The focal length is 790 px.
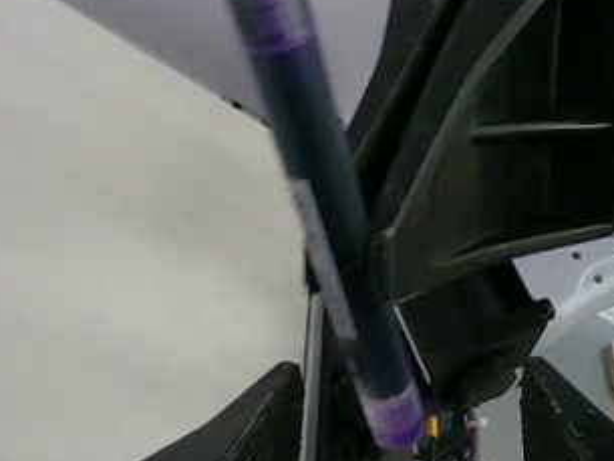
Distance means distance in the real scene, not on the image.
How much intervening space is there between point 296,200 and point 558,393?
0.050m

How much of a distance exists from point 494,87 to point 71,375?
33.1 cm

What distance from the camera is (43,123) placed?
52.1cm

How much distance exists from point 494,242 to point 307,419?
0.363 m

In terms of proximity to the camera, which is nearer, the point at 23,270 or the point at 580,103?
the point at 580,103

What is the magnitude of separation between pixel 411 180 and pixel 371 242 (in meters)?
0.012

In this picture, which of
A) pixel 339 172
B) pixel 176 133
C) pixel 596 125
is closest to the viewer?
pixel 339 172

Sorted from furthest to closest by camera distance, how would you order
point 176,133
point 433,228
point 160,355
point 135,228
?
point 176,133
point 135,228
point 160,355
point 433,228

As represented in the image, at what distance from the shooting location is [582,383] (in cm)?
70.8

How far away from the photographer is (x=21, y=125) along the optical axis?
1.666 ft

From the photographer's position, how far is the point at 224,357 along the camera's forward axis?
19.17 inches

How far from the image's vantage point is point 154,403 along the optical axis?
437 mm

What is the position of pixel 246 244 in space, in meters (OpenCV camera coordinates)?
(-0.041, 0.010, 0.564)

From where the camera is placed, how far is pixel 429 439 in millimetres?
550

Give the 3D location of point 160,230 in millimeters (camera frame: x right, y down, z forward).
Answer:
(-92, 1, 522)

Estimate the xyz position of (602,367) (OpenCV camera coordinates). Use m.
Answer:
(0.294, 0.136, 0.749)

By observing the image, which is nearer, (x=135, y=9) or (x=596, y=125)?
(x=596, y=125)

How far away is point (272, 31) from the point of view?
96 mm

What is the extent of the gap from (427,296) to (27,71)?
0.988 ft

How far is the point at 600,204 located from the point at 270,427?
0.092 meters

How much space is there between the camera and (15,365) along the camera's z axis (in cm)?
40.5

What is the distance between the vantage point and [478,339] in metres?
0.418

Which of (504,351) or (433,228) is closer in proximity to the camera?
(433,228)
